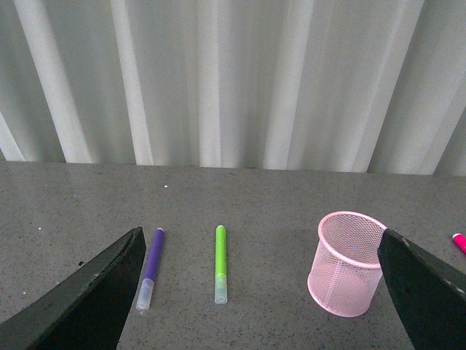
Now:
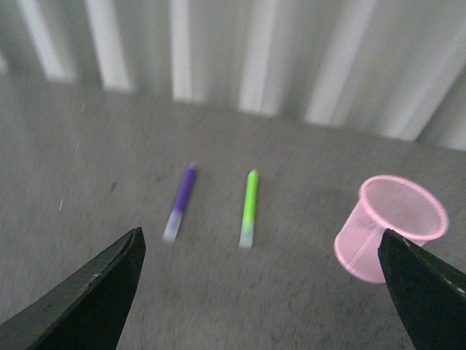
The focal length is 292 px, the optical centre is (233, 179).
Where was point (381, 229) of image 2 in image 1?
[343, 263]
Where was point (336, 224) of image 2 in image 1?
[307, 264]
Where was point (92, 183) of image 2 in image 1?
[58, 263]
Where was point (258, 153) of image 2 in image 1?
[224, 206]
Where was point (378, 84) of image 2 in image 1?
[323, 126]
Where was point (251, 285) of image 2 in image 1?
[231, 343]
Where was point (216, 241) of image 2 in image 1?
[191, 303]
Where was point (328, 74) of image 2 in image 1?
[277, 124]
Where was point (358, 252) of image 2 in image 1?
[329, 289]
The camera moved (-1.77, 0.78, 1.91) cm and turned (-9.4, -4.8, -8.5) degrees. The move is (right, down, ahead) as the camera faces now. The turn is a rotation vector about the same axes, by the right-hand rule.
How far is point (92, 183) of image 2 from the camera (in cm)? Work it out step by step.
Match in image 1: (58, 263)
Lens distortion: small
Without the rotation = (58, 263) rotated by (9.4, 4.8, 8.5) degrees = (87, 188)
Disparity in x = 87 - 92 = -5 px, too small to triangulate
Estimated depth ≈ 43.5 cm
